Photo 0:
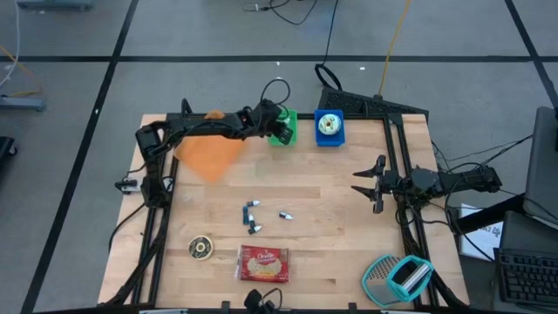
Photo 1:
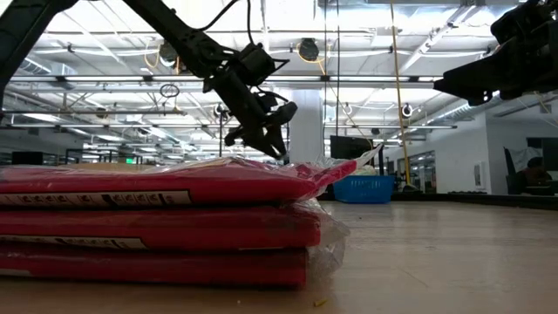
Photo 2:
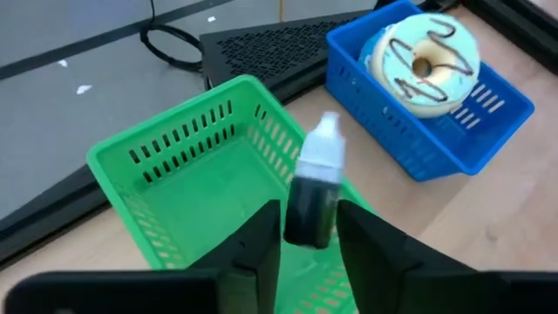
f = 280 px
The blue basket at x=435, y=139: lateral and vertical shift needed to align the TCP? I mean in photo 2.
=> right 0.098m / up 0.002m
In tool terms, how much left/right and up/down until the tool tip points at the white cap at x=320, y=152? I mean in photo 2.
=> right 0.004m / up 0.023m
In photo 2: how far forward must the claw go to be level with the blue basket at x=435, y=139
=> approximately 0.093m
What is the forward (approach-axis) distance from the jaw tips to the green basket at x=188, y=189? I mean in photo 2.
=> approximately 0.088m
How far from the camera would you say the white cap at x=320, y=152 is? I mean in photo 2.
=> approximately 0.102m
